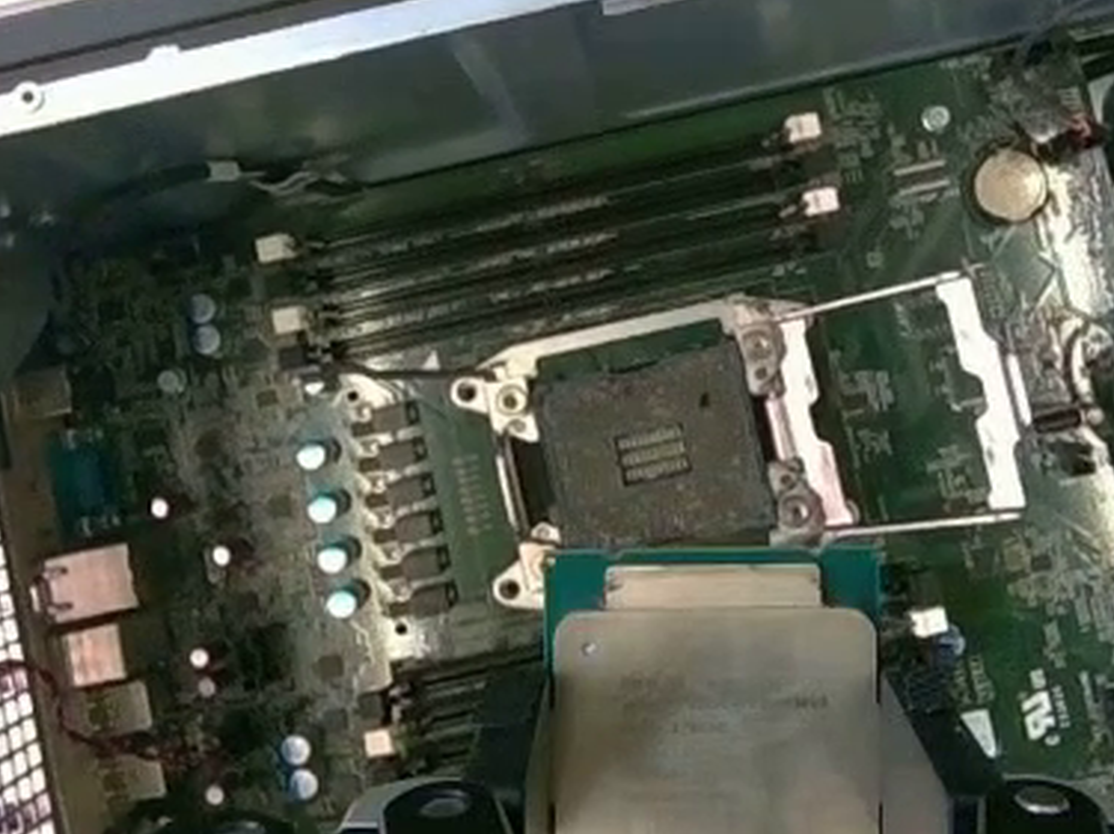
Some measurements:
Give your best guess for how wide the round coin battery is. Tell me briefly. About 0.8 inches across.
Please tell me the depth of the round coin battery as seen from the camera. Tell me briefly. Depth: 12.9 inches.
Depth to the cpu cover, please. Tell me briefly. Estimated at 12.9 inches.
